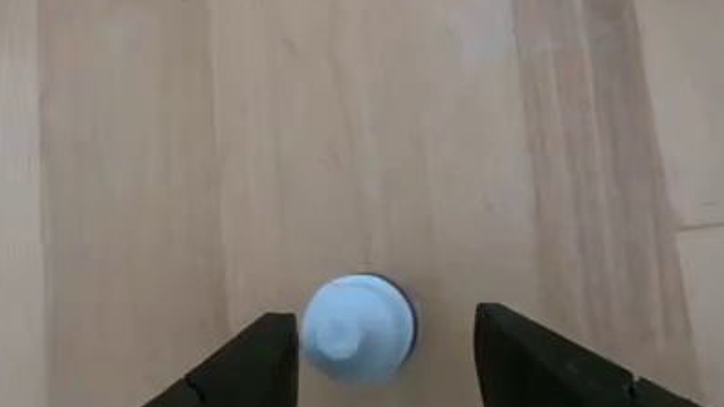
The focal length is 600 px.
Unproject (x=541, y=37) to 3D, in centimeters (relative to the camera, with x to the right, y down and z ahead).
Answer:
(3.7, -3.4, 12.6)

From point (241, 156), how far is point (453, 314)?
0.189 ft

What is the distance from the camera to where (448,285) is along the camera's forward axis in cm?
12.1

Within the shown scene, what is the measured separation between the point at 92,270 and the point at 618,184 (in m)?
0.12

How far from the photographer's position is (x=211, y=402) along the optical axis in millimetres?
65

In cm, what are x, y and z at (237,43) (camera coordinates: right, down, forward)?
(-2.9, -3.7, 13.7)

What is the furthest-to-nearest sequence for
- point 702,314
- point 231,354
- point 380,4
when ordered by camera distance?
point 380,4 > point 702,314 > point 231,354

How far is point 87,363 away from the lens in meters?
0.13

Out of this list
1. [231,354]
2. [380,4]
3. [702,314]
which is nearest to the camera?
[231,354]

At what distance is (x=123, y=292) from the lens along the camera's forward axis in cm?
13.3

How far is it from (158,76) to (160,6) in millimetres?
18

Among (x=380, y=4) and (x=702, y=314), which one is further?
(x=380, y=4)

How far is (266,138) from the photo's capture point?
132 mm

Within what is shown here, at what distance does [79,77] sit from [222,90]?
38 mm

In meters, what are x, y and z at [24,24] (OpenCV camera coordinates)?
(-0.087, -0.046, 0.148)

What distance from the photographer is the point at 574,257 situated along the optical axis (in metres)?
0.12

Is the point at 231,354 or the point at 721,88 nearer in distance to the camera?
the point at 231,354

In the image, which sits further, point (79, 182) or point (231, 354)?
point (79, 182)

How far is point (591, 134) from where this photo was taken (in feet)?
0.40

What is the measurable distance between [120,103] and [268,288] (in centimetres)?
5.8

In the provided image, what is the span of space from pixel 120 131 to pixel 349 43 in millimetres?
58

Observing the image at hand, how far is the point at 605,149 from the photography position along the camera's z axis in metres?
0.12

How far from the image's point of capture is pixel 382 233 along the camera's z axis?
0.12m
